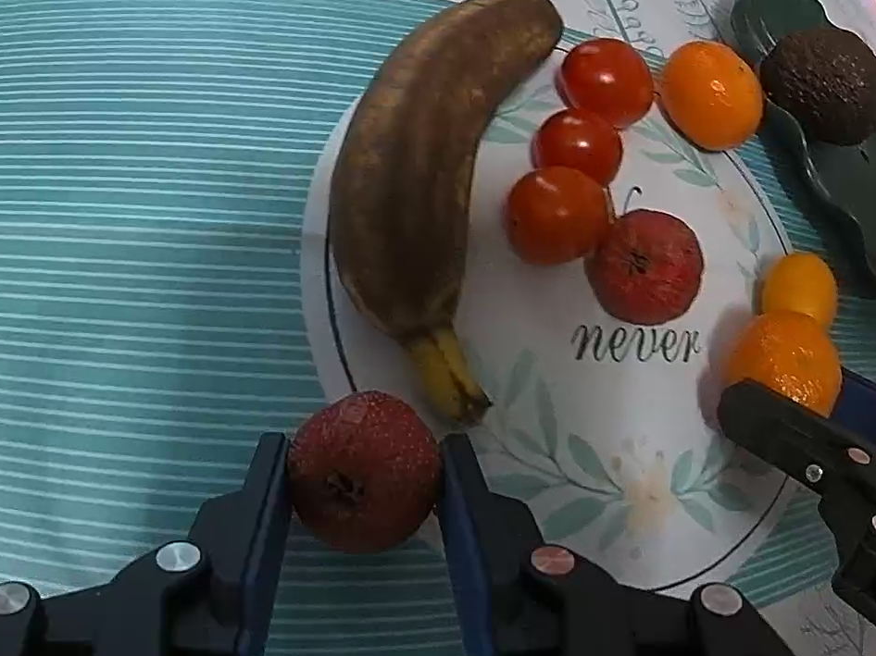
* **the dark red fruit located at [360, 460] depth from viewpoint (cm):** 10.1
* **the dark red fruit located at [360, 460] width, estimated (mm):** 30
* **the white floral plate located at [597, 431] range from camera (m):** 0.146
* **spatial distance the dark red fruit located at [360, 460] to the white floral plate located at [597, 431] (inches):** 3.2
